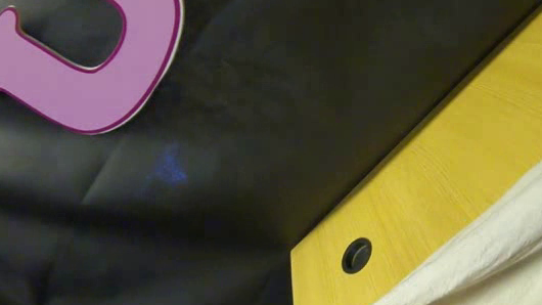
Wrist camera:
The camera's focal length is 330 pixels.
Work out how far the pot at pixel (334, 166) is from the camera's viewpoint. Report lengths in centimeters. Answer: Not in the image.
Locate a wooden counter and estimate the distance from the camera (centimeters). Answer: (494, 129), 31.5 cm
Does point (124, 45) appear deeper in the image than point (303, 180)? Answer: No.
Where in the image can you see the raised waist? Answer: Raised waist not found.
